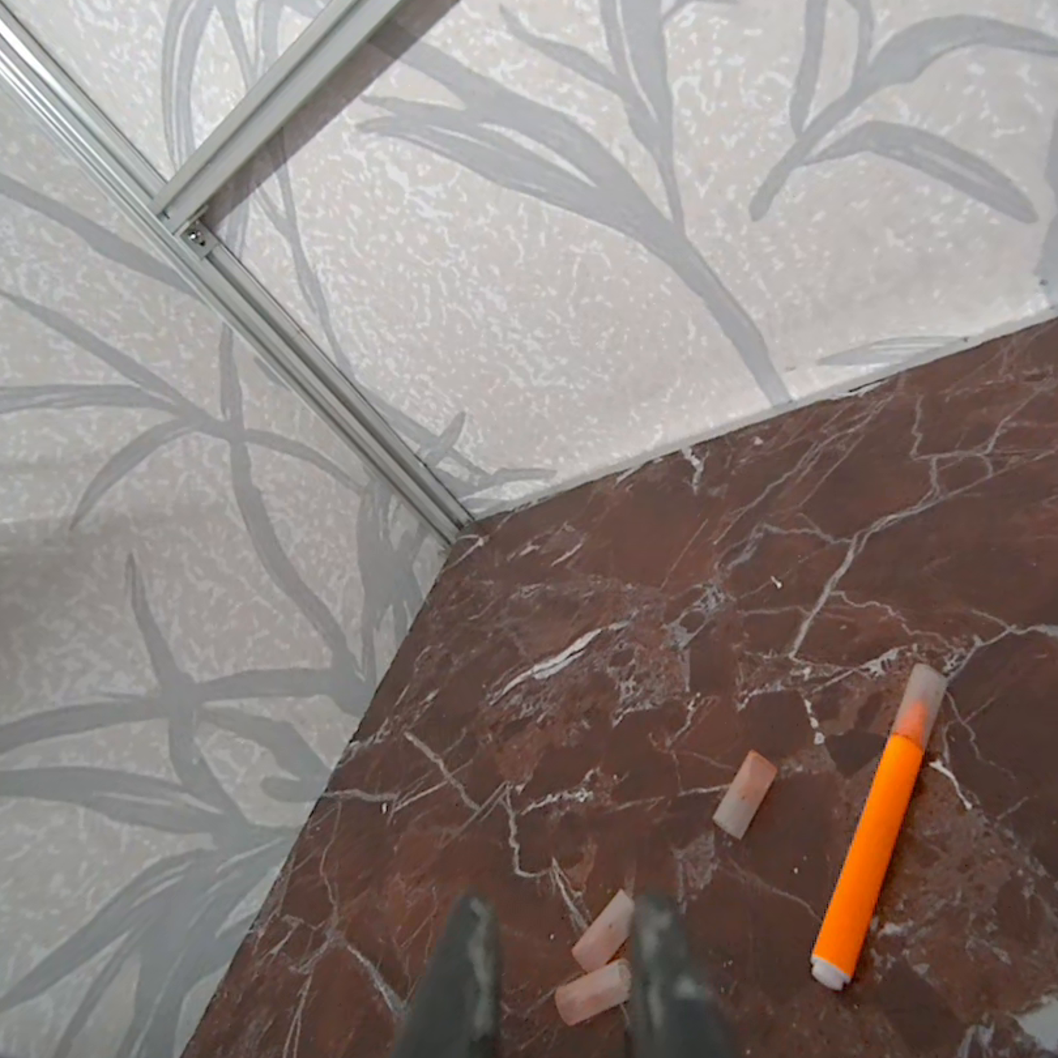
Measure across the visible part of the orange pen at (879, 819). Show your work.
True span ≈ 13.3 cm
Edges: (826, 985), (929, 668)
Apparent span = sqrt((929 - 826)^2 + (985 - 668)^2) = 333 px
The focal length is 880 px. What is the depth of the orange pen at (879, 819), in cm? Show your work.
Depth = focal length * true span / apparent span = 880 * 13.3 / 333 = 35.1 cm
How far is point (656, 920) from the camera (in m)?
0.085
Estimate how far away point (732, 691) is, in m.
0.492
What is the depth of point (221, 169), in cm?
71.8
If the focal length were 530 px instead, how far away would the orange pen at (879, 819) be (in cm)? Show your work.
Depth = focal length * true span / apparent span = 530 * 13.3 / 333 = 21.2 cm
